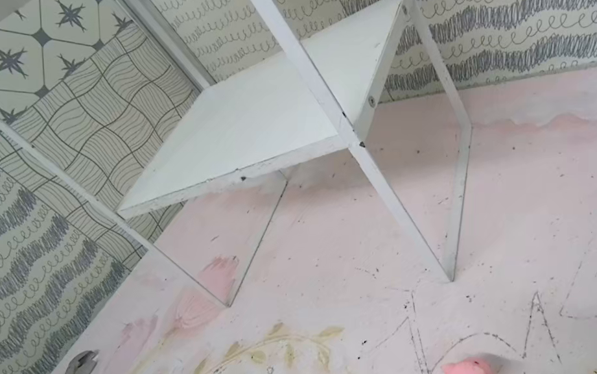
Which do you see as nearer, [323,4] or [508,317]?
[508,317]

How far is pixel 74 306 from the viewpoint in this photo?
30.28 inches

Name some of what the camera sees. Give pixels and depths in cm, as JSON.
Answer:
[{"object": "counter", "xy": [566, 217], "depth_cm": 32.4}]

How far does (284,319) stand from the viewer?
0.458 meters

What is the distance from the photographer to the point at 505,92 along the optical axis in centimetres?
48.4

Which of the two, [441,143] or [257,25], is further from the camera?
[257,25]

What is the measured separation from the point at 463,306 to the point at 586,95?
9.64 inches

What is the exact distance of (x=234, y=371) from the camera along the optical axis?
451 millimetres

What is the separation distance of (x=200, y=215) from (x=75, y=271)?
0.215m

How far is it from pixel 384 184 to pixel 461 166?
0.184 m

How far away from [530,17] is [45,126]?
28.06 inches

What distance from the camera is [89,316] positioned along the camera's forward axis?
783 millimetres

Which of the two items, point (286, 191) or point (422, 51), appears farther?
point (286, 191)

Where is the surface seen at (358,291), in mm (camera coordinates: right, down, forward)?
(61, 96, 419)

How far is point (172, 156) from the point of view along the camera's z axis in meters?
0.475

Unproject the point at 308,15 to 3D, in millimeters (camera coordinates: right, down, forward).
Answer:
(22, -227, 653)

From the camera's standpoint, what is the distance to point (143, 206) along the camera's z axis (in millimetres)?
435

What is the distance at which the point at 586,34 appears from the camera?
1.427ft
